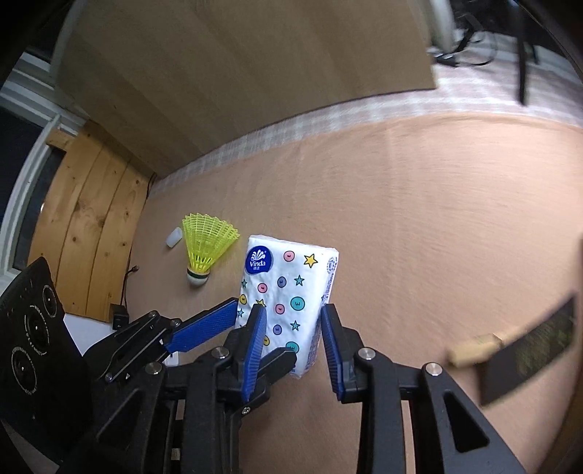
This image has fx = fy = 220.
closer to camera: the small white block located at (173, 237) or the yellow shuttlecock located at (205, 251)?

Pretty sure it's the yellow shuttlecock.

For this image, determine the depth of the spot at pixel (407, 297). In mm, please. No need to be exact.

144 millimetres.

Hey, which is nearer the camera, the spot at pixel (406, 373) or the spot at pixel (215, 314)?

The nearer one is the spot at pixel (406, 373).

Find the distance between the spot at pixel (153, 82) and the camera. In mm, please. No need to be exact.

The camera is 213 millimetres from the spot at pixel (153, 82).

The spot at pixel (251, 76) farther than the spot at pixel (317, 249) by, in mm? No need to be exact.

By about 99 millimetres.

Estimate the distance between the camera and the spot at pixel (395, 294). In mm, please. No need to be exact.

The spot at pixel (395, 294) sits about 149 millimetres away.

What's the straight distance from the yellow shuttlecock located at (205, 251) over to the small white block located at (173, 237), in mm? No need to be exact.

It comes to 127 millimetres.

